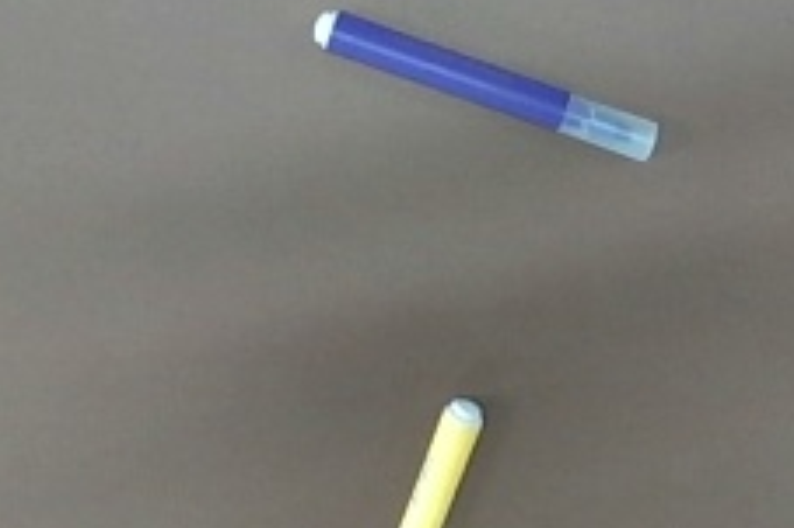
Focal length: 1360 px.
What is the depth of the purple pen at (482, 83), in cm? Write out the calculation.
True size: about 13.4 cm
Edge pixels: (318, 25), (657, 146)
Size in pixels = sqrt((657 - 318)^2 + (146 - 25)^2) = 360 px
Depth = focal length * true size / size in pixels = 1360 * 13.4 / 360 = 50.6 cm
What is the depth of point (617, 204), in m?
0.513
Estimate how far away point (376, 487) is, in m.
0.541
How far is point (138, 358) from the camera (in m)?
0.535
